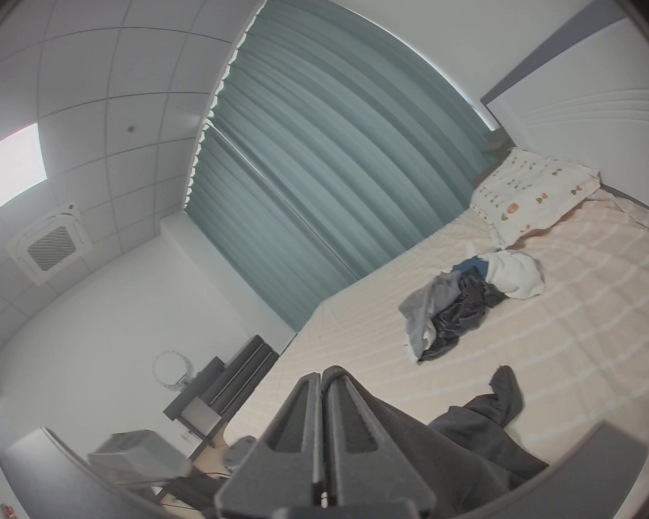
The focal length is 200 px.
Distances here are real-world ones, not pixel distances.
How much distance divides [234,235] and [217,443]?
2889mm

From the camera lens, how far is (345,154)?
1.578 m

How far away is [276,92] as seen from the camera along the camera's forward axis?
1514 mm

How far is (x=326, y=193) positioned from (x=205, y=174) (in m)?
1.783

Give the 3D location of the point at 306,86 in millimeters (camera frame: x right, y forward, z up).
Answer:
(-134, 1394, 1462)

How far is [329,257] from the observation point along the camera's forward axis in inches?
84.77

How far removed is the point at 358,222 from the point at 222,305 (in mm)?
2361

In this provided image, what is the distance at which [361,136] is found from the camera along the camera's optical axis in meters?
1.456

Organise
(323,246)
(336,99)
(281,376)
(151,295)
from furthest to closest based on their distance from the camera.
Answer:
(151,295), (323,246), (336,99), (281,376)

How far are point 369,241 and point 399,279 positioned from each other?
0.818 m

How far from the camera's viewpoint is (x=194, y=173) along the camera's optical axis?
2452mm

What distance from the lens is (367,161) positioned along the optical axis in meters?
1.535

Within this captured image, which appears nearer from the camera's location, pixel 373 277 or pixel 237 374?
pixel 373 277

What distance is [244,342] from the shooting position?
287.6 centimetres

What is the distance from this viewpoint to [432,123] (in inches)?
47.21

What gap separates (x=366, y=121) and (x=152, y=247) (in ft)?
11.554

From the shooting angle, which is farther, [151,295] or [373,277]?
[151,295]

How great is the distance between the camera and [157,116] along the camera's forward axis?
4.524 ft

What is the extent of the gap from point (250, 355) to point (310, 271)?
1518mm

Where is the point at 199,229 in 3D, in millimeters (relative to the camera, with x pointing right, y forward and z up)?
(-2072, 2993, 514)

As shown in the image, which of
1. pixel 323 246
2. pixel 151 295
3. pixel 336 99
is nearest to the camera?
pixel 336 99

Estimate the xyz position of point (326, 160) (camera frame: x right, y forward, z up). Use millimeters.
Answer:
(24, 1665, 865)
